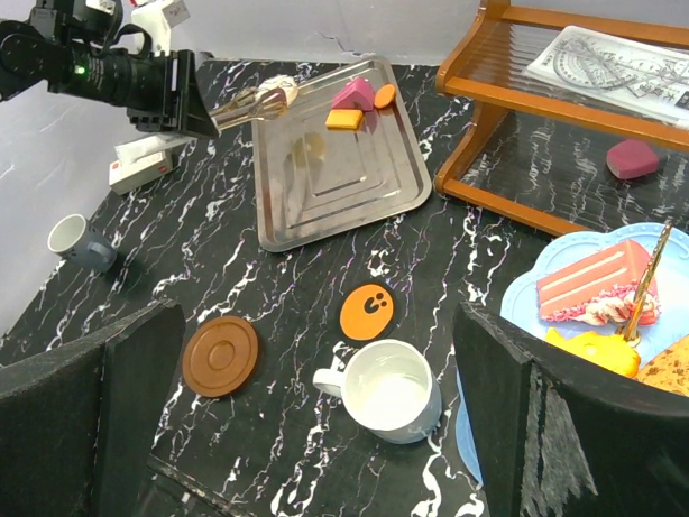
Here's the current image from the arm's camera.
To shift a digital zoom from framing the pink cake at x=588, y=292 to framing the white mug at x=386, y=388, which horizontal direction must the view pan in the image, left or right?
(A) left
(B) right
(A) left
Interpolating halfway from the white mug at x=386, y=388 toward the pink cake at x=588, y=292, is the new point to the right or left of where you started?
(A) left
(B) right
(B) right
